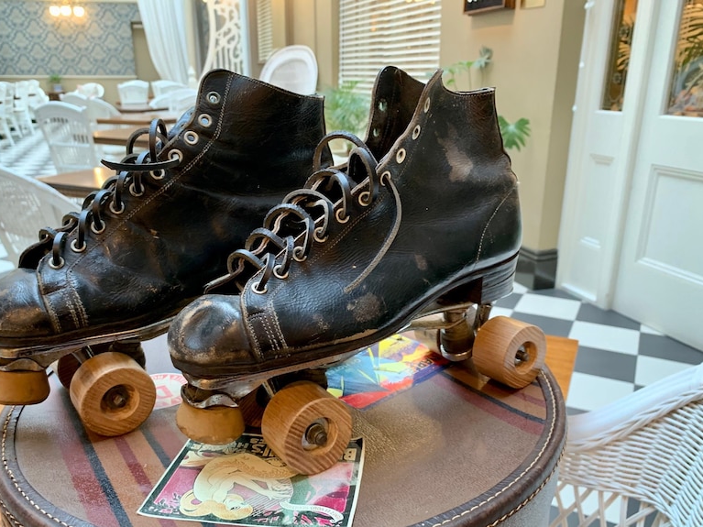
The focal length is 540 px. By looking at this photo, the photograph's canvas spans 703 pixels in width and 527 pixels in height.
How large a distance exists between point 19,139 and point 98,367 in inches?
378

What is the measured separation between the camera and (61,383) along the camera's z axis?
2.07 ft

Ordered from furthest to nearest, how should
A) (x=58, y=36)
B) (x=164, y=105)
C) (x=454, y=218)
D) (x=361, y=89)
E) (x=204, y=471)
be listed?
(x=58, y=36) > (x=164, y=105) > (x=361, y=89) > (x=454, y=218) > (x=204, y=471)

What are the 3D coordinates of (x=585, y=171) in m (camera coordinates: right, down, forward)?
(0.96, -0.38, 2.27)

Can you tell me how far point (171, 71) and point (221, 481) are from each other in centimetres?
1015

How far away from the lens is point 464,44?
2.69m

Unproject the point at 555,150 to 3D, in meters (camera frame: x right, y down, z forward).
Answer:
(0.85, -0.47, 2.29)

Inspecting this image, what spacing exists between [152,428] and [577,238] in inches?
85.5

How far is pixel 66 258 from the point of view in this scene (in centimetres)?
53

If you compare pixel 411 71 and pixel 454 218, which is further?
pixel 411 71

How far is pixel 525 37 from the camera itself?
2265 millimetres

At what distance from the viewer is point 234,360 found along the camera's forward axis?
44cm

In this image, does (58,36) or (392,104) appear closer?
(392,104)

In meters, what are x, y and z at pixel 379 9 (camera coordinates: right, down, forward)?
(0.19, -1.70, 3.65)

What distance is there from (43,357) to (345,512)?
0.32 meters

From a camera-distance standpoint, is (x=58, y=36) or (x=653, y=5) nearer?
(x=653, y=5)

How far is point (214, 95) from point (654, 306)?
200 cm

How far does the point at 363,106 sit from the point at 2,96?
7095 millimetres

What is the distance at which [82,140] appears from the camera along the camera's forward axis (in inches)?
116

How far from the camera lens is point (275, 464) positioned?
50cm

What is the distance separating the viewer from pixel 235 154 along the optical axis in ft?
1.94

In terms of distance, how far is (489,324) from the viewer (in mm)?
648

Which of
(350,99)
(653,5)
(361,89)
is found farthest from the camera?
(361,89)
